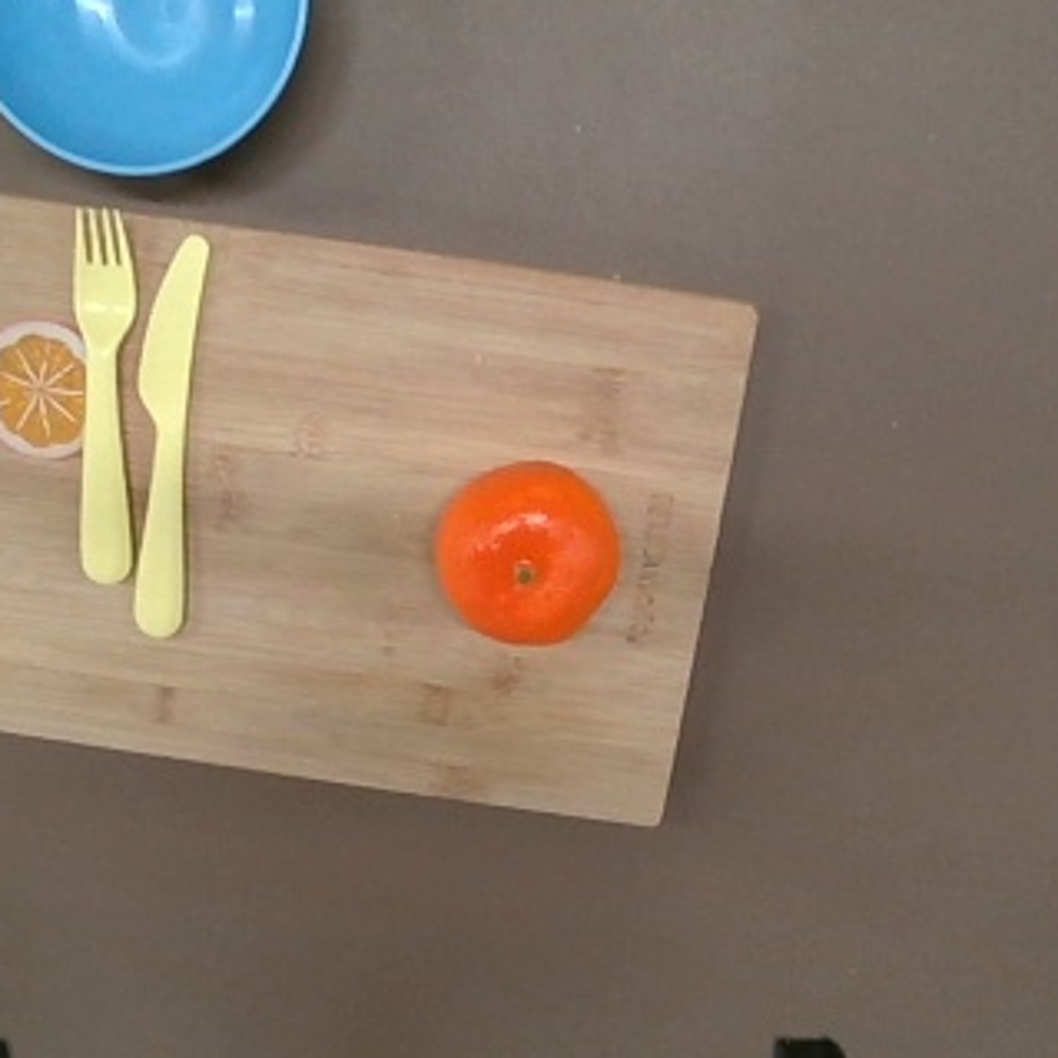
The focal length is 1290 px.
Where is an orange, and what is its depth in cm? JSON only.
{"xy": [529, 548], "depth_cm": 50.6}
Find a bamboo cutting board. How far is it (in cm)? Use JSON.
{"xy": [369, 376], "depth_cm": 54.9}
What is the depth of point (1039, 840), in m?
0.60
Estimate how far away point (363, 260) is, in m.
0.54
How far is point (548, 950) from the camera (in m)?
0.63
